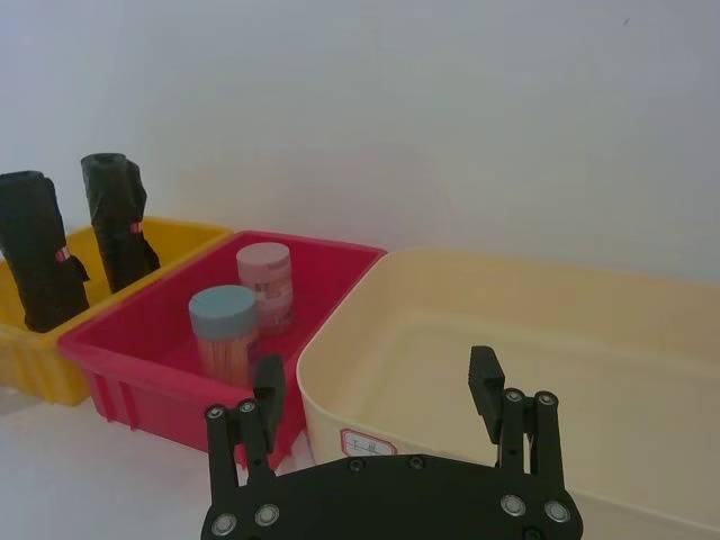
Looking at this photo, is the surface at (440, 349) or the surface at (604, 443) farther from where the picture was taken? The surface at (440, 349).
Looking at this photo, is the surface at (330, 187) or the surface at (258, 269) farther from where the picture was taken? The surface at (330, 187).
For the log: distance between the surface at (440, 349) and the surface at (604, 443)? ~15.1 cm.
